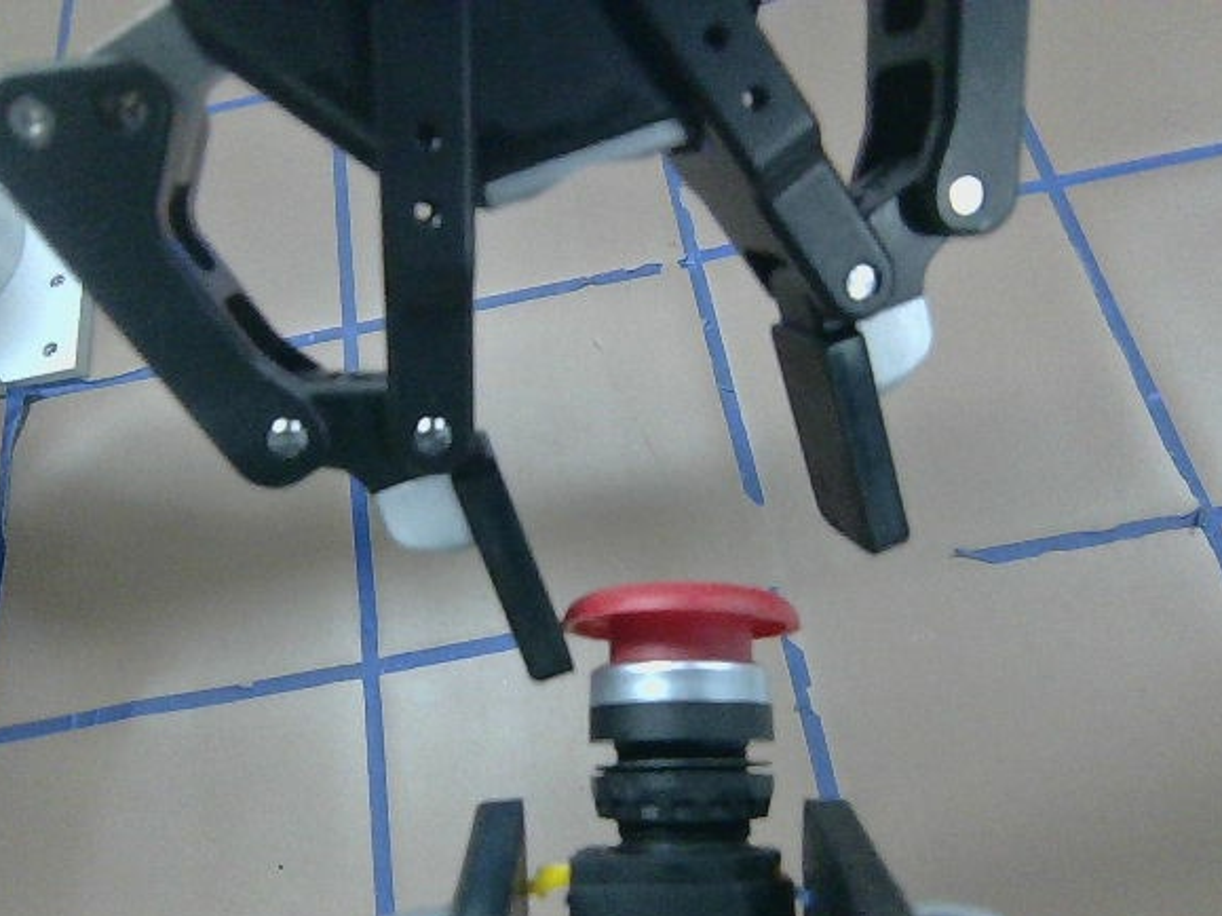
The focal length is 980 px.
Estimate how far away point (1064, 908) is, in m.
0.473
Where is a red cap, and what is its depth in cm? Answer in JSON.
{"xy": [682, 617], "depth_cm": 15.4}
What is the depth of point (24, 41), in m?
0.853
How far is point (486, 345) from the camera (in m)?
0.654
